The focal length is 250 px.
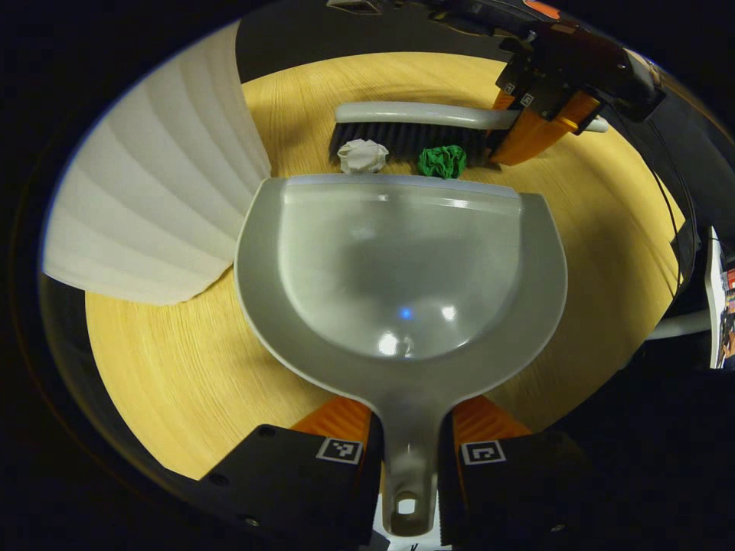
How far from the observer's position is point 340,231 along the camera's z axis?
5.80 inches

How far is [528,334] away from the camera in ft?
0.342

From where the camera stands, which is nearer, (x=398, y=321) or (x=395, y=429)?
(x=395, y=429)

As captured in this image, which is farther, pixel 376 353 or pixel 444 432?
pixel 376 353

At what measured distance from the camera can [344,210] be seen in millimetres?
148

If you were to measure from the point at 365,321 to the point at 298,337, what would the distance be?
0.039m

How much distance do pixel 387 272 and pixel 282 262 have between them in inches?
2.58

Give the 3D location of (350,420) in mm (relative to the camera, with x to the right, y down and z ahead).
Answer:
(-10, 70, 88)

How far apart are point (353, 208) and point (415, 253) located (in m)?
0.050

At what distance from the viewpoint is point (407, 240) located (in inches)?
5.60

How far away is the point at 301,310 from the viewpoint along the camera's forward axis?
14.1cm

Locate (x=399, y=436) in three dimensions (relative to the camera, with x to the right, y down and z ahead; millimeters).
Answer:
(10, 79, 84)

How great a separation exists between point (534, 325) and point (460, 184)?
0.349 ft

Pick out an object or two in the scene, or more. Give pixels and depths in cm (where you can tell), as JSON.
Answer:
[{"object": "green paper ball", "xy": [442, 162]}, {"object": "white ribbed garbage bin", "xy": [148, 207]}, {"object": "white paper ball", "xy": [362, 155]}, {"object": "wooden table", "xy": [171, 367]}, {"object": "grey dustpan", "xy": [401, 268], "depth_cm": 14.0}, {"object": "small broom", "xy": [416, 126]}]

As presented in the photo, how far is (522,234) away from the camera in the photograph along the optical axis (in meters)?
0.133

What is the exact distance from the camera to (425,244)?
0.462ft

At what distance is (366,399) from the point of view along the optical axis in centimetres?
9.9

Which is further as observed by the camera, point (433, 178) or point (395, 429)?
point (433, 178)
